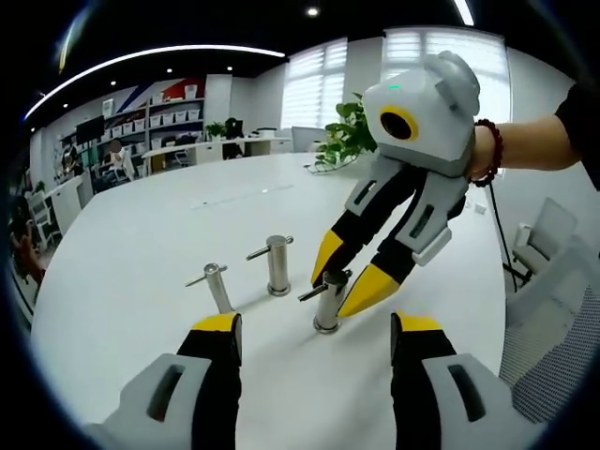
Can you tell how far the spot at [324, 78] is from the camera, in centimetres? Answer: around 289.7 centimetres
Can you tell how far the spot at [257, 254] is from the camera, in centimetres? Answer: around 17.2 centimetres
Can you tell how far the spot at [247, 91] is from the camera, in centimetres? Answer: around 457.6 centimetres
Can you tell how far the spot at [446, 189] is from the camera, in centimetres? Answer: around 10.9 centimetres
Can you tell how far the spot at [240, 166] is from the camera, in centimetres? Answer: around 80.5 centimetres
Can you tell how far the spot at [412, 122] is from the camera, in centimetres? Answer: around 9.0 centimetres
